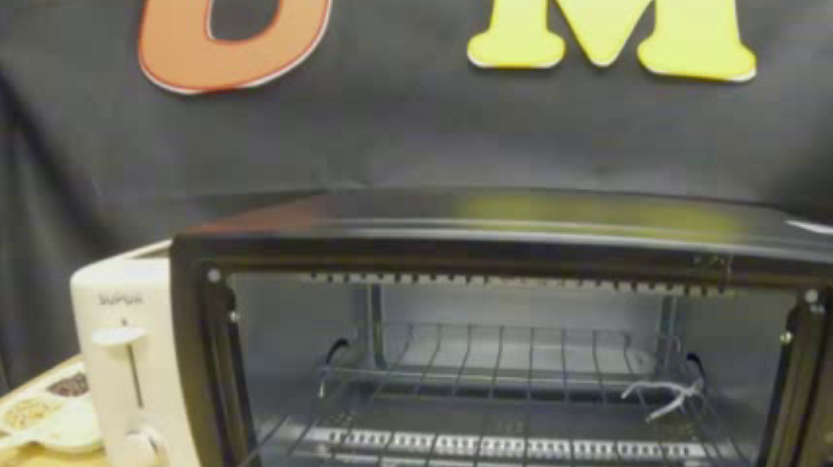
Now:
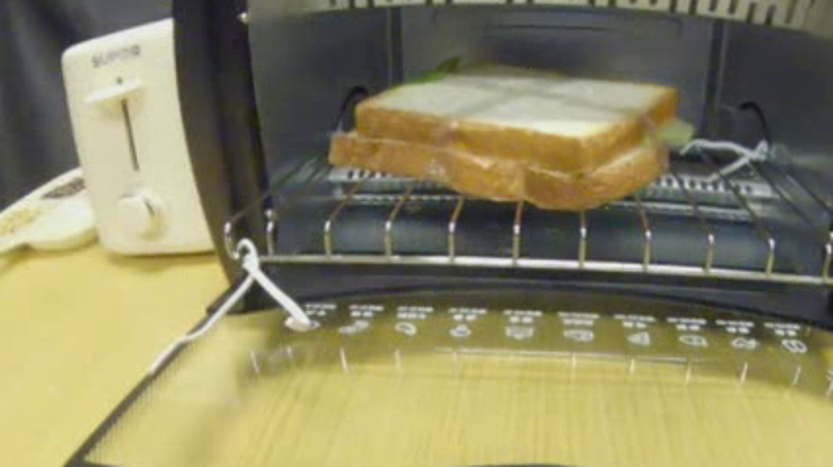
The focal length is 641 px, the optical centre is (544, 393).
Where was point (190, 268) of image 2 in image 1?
out of view
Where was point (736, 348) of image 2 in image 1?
out of view
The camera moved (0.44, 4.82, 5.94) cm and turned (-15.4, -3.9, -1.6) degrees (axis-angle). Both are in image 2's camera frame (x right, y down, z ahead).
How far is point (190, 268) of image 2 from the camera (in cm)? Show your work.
Match in image 1: out of view, so can't triangulate
Depth by eye ≈ 30.7 cm
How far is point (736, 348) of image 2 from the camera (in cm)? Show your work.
Match in image 1: out of view, so can't triangulate
Depth by eye ≈ 24.7 cm
